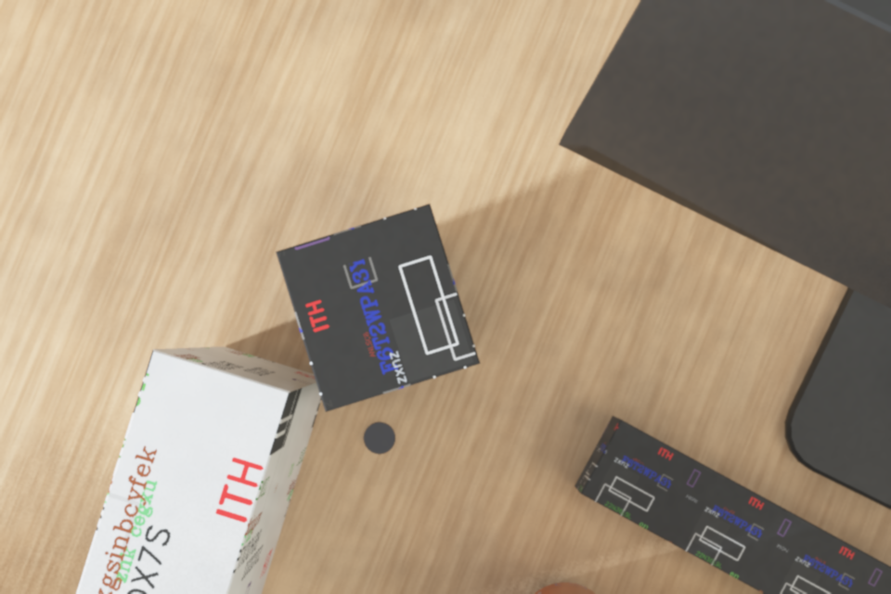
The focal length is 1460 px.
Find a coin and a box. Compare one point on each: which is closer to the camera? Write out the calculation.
Coin: pixel (379, 437), depth ≈ 82.1 cm
Box: pixel (378, 307), depth ≈ 62.5 cm
Depths: 62.5 < 82.1
Answer: box
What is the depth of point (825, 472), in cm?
81.3
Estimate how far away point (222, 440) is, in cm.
62.4
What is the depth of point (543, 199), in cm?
82.7
